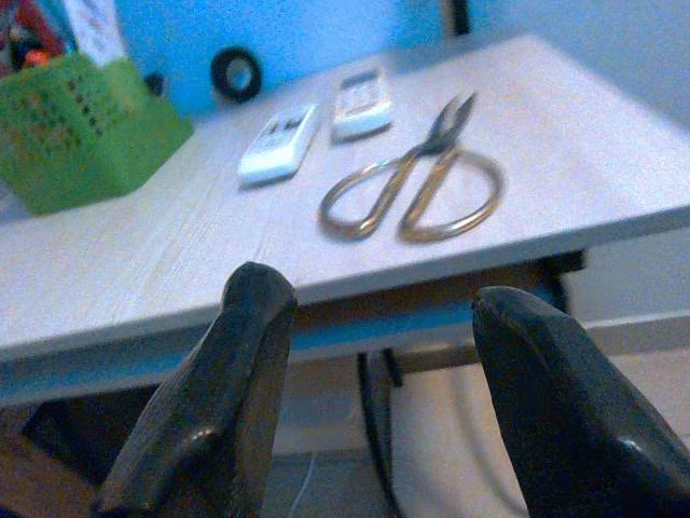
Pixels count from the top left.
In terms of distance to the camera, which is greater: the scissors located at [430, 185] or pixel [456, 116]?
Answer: pixel [456, 116]
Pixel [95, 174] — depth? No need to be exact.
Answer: 17 inches
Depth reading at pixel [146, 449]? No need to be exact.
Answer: 2 inches
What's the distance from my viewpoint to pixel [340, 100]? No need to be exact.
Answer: 15 inches
